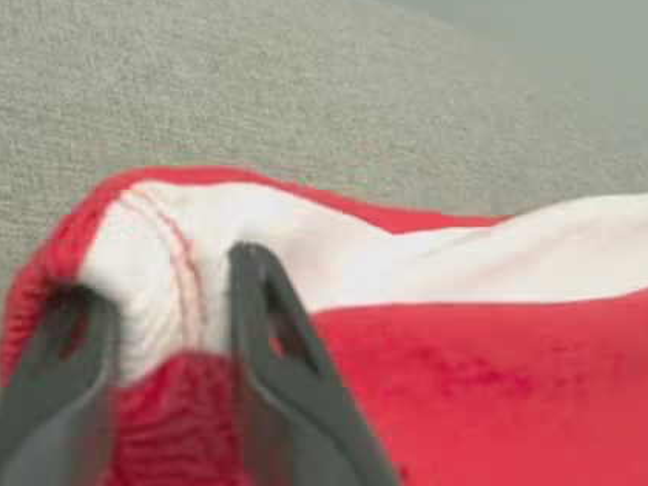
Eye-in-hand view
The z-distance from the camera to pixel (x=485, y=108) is 0.34 m.
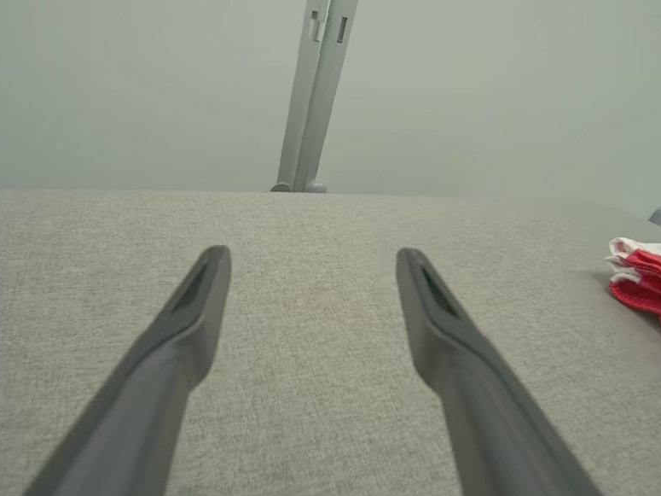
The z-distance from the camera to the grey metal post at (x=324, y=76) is 0.64 m.
